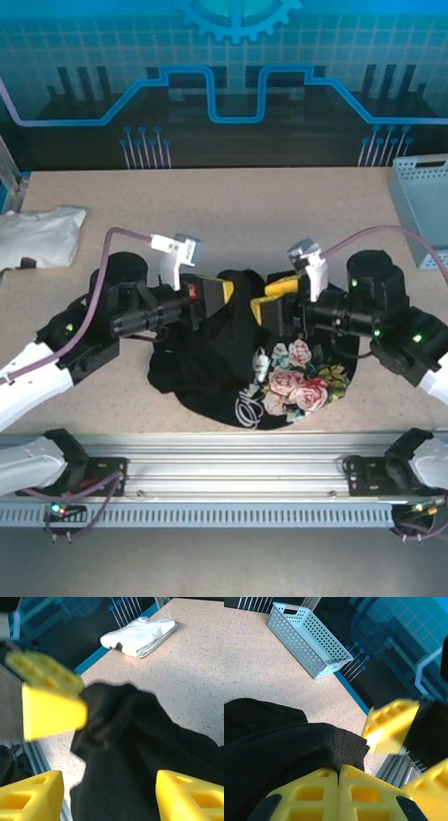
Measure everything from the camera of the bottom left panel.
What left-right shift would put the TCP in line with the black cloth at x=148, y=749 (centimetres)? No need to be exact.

right by 3

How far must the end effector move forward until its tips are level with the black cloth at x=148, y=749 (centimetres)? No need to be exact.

5

